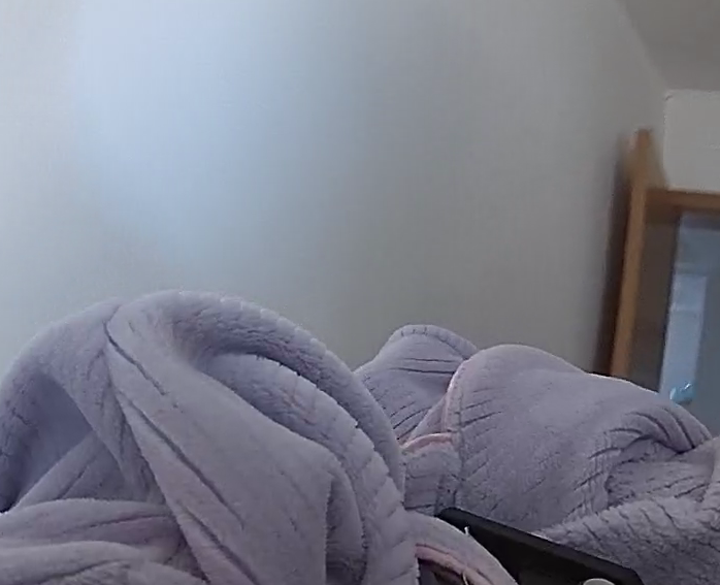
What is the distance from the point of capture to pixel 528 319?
152.3 centimetres

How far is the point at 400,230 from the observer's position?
3.658 ft

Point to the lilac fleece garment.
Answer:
[231, 541]

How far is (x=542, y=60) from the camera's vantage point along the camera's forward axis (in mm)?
1515

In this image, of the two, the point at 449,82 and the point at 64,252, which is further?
the point at 449,82

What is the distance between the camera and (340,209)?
3.258 feet

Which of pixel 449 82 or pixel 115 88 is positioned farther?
pixel 449 82

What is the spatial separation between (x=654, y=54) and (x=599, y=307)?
894 millimetres

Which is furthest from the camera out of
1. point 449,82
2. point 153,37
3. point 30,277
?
point 449,82

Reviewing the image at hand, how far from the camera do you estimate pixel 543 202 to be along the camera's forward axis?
1546 mm

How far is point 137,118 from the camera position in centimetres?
71.9

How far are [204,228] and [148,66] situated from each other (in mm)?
182

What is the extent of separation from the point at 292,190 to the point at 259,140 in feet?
0.263

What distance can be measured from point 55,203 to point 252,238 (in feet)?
0.855

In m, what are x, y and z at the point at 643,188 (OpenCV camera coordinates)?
(0.727, -0.285, 1.894)

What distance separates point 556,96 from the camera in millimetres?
1584

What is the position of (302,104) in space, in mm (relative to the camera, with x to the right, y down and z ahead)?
(-68, -230, 922)

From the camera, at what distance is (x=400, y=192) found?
43.61 inches
